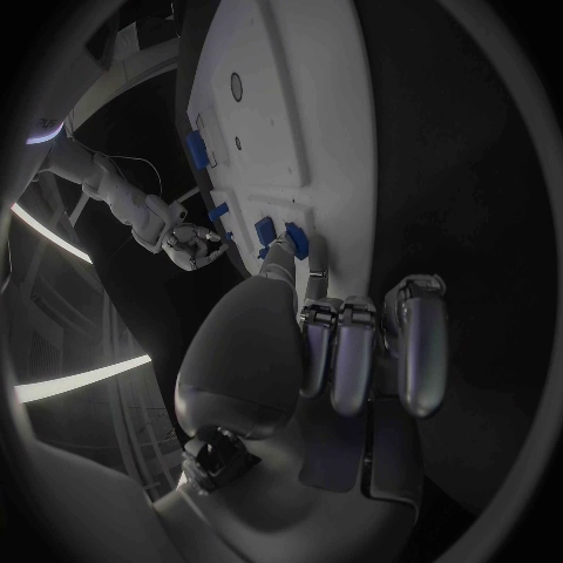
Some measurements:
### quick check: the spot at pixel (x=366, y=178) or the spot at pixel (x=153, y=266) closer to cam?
The spot at pixel (x=366, y=178)

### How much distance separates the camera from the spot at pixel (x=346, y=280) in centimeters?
12.8 cm

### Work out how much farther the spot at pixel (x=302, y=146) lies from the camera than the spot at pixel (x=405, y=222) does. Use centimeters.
2.1 cm

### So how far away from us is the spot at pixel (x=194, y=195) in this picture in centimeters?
113.1 cm

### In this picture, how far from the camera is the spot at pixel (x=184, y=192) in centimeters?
109.8 cm

